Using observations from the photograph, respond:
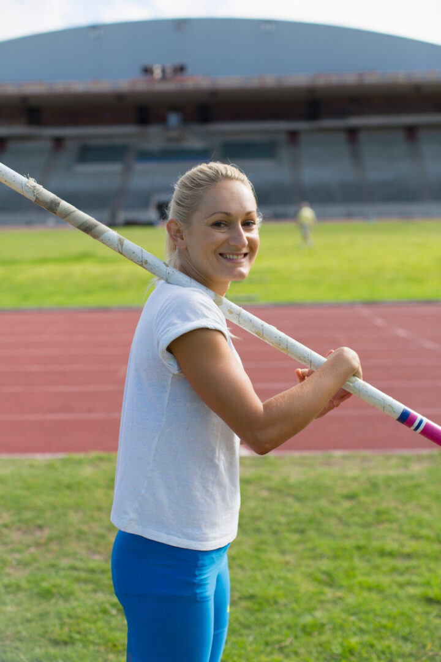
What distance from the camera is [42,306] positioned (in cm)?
1271

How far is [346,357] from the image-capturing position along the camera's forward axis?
4.84ft

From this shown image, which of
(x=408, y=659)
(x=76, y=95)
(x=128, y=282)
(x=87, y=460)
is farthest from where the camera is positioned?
(x=76, y=95)

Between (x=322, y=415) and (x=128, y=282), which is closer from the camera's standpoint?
(x=322, y=415)

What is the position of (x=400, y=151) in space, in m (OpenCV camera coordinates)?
(12.38, -12.33, 42.69)

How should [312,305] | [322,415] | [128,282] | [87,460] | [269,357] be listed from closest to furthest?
1. [322,415]
2. [87,460]
3. [269,357]
4. [312,305]
5. [128,282]

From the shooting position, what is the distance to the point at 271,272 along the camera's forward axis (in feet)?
54.1

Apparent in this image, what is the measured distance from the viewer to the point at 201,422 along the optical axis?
1.44 metres

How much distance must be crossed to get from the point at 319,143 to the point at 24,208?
67.7 feet

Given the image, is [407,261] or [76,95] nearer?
[407,261]

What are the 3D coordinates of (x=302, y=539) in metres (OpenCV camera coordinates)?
(0.47, 1.19, 3.56)

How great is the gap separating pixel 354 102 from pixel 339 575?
45756 mm

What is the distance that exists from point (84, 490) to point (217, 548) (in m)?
2.90

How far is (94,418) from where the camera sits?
599cm

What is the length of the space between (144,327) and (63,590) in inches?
86.3

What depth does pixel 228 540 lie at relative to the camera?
1.54m

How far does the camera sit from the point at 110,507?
155 inches

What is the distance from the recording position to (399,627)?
2.78 metres

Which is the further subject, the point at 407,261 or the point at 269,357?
the point at 407,261

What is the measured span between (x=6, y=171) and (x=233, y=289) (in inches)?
531

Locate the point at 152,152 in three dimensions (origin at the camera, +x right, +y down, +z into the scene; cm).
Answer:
(-473, -1248, 4350)

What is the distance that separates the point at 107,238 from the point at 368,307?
36.1 feet

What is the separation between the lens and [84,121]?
45094 mm
